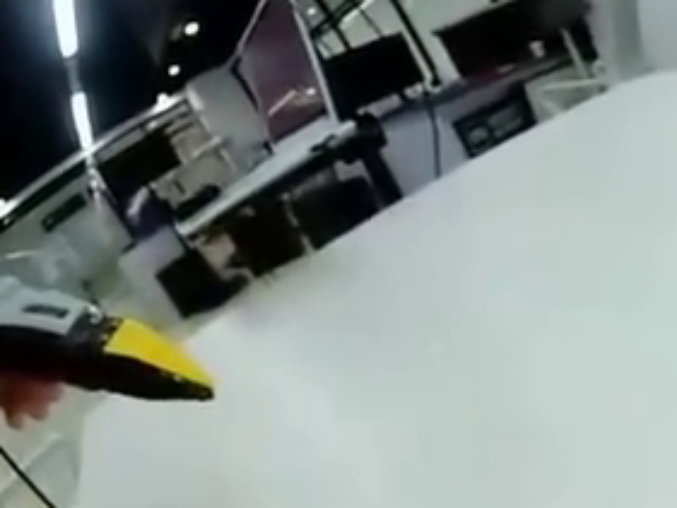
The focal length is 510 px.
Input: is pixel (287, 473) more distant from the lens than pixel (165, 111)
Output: No.
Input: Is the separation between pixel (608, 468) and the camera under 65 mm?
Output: No.
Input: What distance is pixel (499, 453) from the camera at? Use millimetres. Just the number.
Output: 184
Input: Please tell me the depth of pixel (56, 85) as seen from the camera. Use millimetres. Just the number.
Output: 3473
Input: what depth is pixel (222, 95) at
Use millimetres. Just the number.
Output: 4634
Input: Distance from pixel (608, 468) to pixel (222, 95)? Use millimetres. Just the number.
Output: 4906
